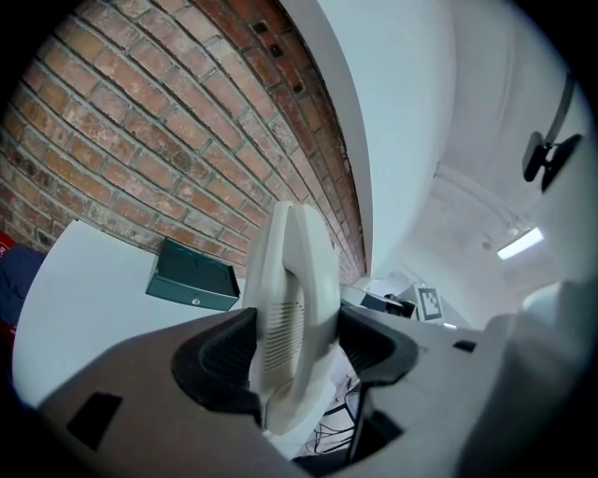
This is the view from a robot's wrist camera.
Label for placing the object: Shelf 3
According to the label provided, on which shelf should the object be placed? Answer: Shelf 3
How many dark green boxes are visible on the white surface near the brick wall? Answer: There is one dark green box.
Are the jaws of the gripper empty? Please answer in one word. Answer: No
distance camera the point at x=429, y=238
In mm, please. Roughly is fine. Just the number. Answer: 2554
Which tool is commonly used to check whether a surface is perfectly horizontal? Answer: A spirit level
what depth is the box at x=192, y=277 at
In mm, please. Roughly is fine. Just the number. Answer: 304
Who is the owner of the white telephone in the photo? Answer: The photo cannot show this.
